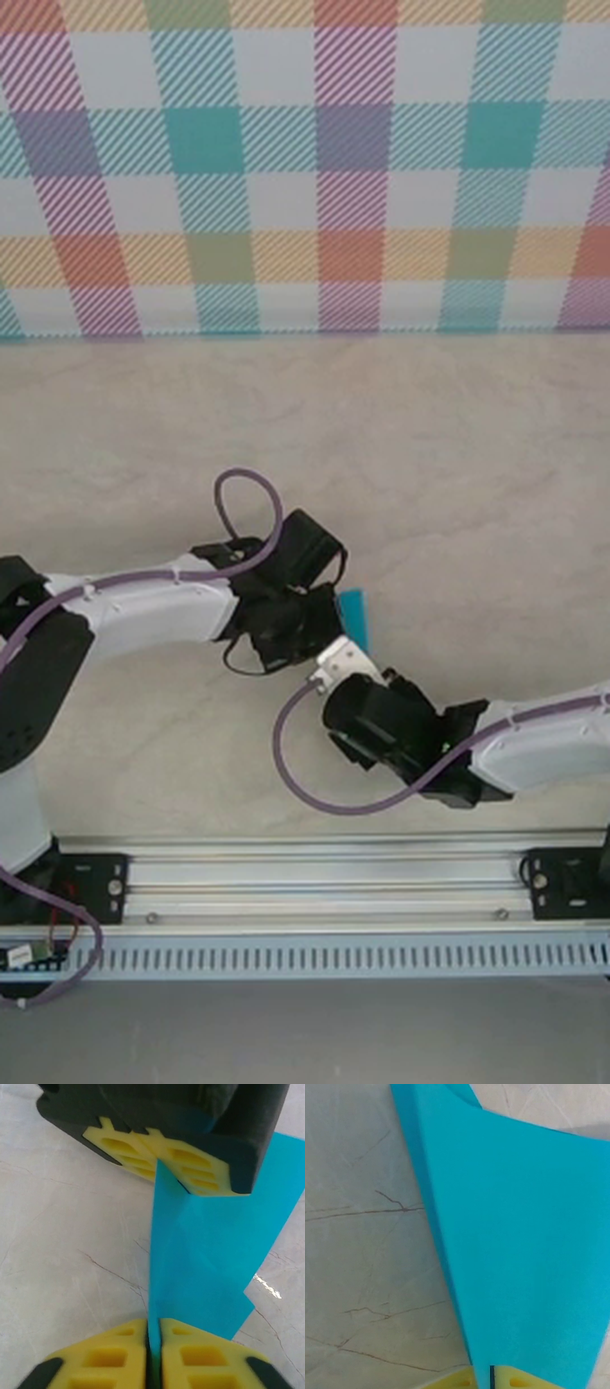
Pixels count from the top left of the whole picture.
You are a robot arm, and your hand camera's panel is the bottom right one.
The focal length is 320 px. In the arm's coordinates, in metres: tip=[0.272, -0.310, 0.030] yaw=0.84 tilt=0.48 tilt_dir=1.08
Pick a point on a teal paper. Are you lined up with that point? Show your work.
Teal paper: at (534, 1262)
Spot straight below the gripper: (473, 1360)
Error right in the picture ~ 0.020 m
Error up in the picture ~ 0.030 m
Picture right, in the arm's axes = (cos(yaw), sin(yaw)) = (cos(0.84), sin(0.84)) = (0.667, 0.745)
Picture up, in the arm's axes = (-sin(yaw), cos(yaw)) = (-0.745, 0.667)
Move = error right * picture right + error up * picture up = 0.020 * (0.667, 0.745) + 0.030 * (-0.745, 0.667) = (-0.009, 0.035) m
Goal = tip + move = (0.272, -0.310) + (-0.009, 0.035) = (0.263, -0.275) m
Distance to move = sqrt((-0.009)**2 + 0.035**2) = 0.036 m
Lined up (within 0.02 m)? 0.036 >= 0.02, so no
